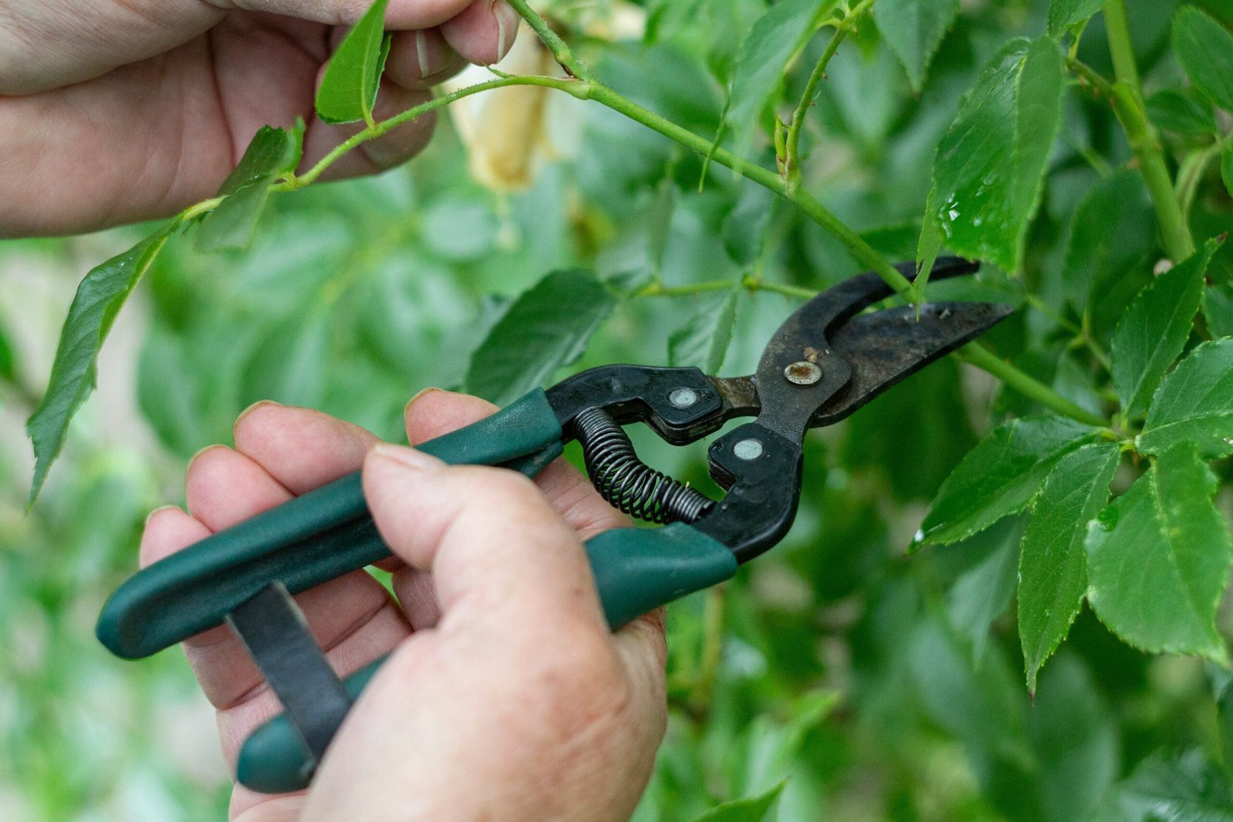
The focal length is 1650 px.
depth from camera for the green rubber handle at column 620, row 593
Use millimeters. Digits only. 323
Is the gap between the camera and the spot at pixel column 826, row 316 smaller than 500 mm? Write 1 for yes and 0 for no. 1
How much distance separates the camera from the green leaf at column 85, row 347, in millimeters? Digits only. 328
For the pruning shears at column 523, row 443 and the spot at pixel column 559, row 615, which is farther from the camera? pruning shears at column 523, row 443
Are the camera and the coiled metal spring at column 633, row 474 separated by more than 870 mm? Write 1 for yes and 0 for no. 0
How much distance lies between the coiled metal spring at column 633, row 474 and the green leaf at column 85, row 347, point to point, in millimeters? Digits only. 116
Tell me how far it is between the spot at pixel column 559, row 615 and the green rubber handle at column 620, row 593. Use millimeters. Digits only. 25
